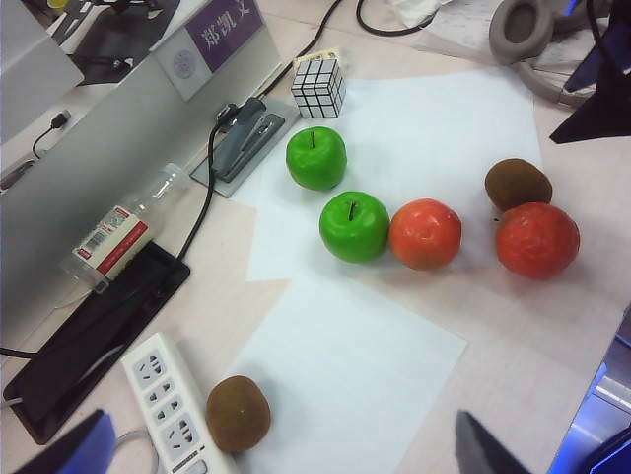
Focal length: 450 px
Input: Need depth of the power strip from the camera.
Output: 476 mm
Input: From the fingertips, how far forward (along the gripper axis) is the orange?
Output: 333 mm
Input: What direction, left or right, puts the gripper in line with the orange?
Output: right
Input: From the jaws, how far left or right is the power strip?
Output: 159 mm to the left
